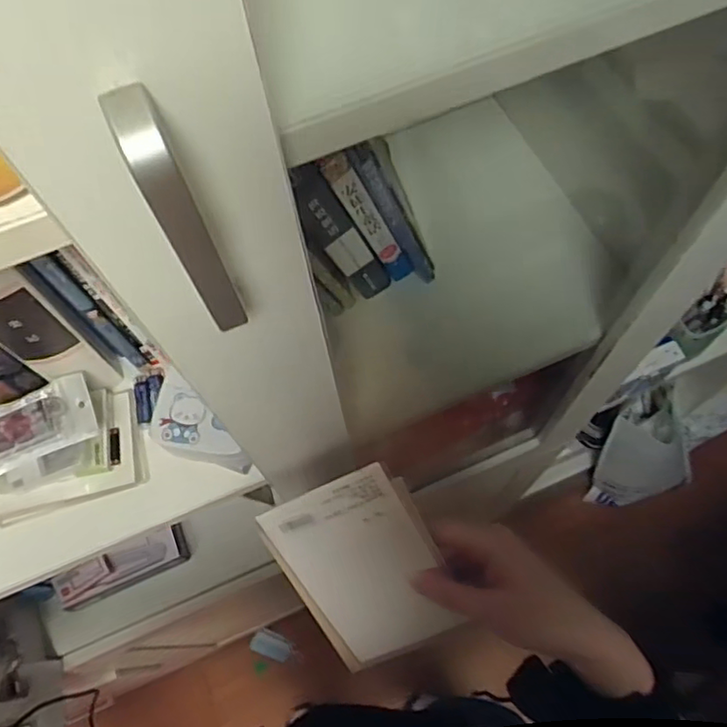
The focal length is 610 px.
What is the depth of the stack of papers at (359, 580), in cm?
40.6
